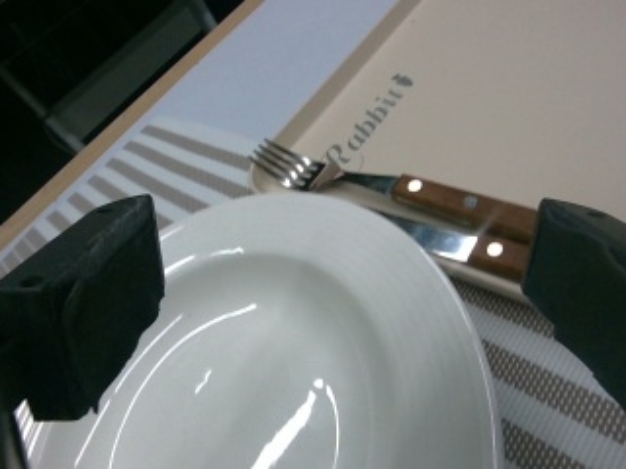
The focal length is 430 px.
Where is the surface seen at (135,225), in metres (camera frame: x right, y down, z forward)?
(-0.036, -0.002, 0.087)

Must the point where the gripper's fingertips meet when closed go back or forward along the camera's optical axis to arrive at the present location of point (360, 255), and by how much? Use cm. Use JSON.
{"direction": "forward", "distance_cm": 5.8}

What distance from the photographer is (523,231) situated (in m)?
0.17

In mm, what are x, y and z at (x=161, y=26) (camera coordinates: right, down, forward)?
(-634, -872, 1767)

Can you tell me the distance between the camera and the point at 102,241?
7.8cm

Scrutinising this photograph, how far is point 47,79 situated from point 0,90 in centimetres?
15.7

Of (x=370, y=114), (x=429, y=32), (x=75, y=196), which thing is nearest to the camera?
(x=370, y=114)

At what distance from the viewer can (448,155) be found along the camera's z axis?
22.5cm

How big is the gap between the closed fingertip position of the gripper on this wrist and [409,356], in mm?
51

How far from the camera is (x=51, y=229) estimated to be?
35.2cm

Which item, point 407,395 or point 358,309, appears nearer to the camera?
point 407,395

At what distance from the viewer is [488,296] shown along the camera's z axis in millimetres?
172

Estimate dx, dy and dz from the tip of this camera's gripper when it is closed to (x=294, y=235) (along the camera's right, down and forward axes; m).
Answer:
(-0.018, -0.002, 0.081)

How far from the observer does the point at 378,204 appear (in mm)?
223

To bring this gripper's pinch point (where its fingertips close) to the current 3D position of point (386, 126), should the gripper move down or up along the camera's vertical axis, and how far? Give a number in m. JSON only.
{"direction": "up", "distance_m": 0.069}

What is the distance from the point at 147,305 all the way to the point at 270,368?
107mm

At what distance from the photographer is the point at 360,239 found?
17.3cm

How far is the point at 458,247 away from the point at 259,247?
0.09 metres

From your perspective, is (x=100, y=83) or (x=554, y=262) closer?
(x=554, y=262)

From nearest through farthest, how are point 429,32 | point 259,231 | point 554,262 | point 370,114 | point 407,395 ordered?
point 554,262
point 407,395
point 259,231
point 370,114
point 429,32

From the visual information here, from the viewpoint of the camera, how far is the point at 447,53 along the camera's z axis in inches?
11.14

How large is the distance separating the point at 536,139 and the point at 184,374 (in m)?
0.20

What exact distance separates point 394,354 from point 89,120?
1.81 meters

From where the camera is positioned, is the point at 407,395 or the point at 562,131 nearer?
the point at 407,395

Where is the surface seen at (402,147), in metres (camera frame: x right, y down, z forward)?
(0.051, -0.050, 0.243)

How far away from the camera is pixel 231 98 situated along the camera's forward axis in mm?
372

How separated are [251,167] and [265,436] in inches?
6.31
